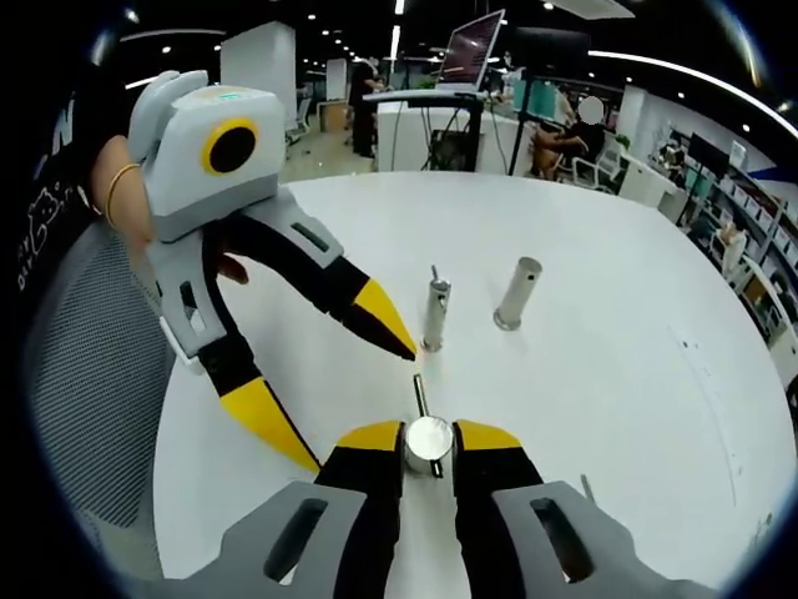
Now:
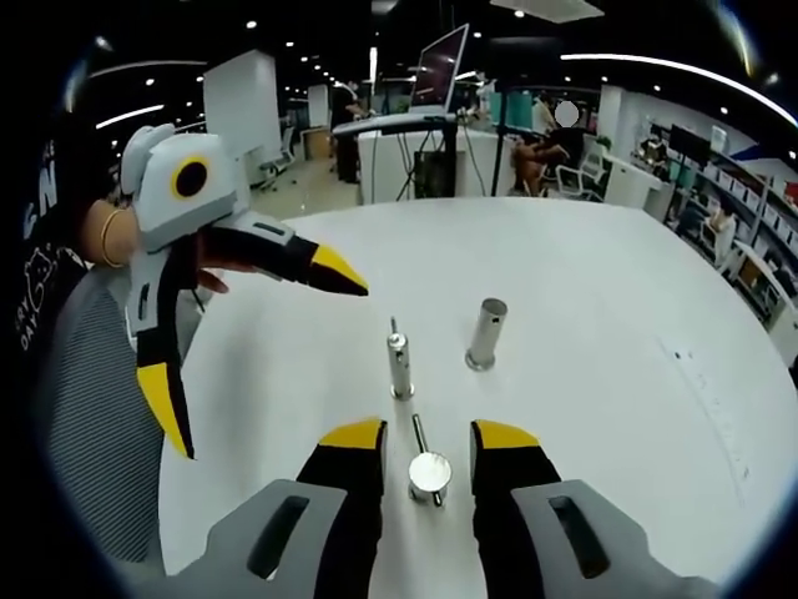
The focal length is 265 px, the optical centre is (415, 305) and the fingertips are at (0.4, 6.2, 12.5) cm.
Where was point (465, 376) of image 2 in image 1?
[492, 334]
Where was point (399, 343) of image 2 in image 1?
[443, 286]
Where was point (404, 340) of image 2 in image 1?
[447, 284]
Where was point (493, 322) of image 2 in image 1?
[528, 279]
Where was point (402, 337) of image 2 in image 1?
[445, 282]
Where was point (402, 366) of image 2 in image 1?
[441, 311]
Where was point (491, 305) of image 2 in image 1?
[528, 262]
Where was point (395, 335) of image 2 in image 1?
[437, 280]
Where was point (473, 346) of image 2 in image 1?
[502, 304]
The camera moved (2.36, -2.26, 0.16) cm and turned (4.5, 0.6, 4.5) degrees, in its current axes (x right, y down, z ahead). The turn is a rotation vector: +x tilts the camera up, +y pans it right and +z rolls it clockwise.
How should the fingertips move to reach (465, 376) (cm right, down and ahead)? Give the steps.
Same point in image 1: (492, 334)
Lens distortion: small
With the camera's turn undone = (492, 334) rotated by (-4.5, -0.6, -4.5) degrees = (493, 349)
Parallax in x = 493 - 465 = 28 px
Pixels from centre = 493 - 415 = 78 px
Depth = (focal length * move right - pixels from centre * move ahead) / parallax = (265 * 2.36 - 78 * 0.16) / 28 = (625.4 - 12.48) / 28 = 612.92 / 28 = 21.9 cm
Right of the camera: about 4.3 cm
Down from the camera: about 6.1 cm
From the fingertips = (right, down, depth) - fingertips = (4.3, 6.1, 21.9) - (0.4, 6.2, 12.5) = (3.9, -0.1, 9.4) cm
Between the fingers? no
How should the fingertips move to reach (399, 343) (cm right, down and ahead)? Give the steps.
Same point in image 1: (443, 286)
Lens distortion: small
With the camera's turn undone = (443, 286) rotated by (-4.5, -0.6, -4.5) degrees = (439, 305)
Parallax in x = 439 - 399 = 40 px
Pixels from centre = 439 - 415 = 24 px
Depth = (focal length * move right - pixels from centre * move ahead) / parallax = (265 * 2.36 - 24 * 0.16) / 40 = (625.4 - 3.84) / 40 = 621.56 / 40 = 15.5 cm
Right of the camera = (x - centre x) * depth / focal length = (399 - 415) * 15.5 / 265 = -0.9 cm
Down from the camera = (y - centre y) * depth / focal length = (343 - 305) * 15.5 / 265 = 2.2 cm
From the fingertips = (right, down, depth) - fingertips = (-0.9, 2.2, 15.5) - (0.4, 6.2, 12.5) = (-1.3, -4.0, 3.0) cm
Between the fingers? no
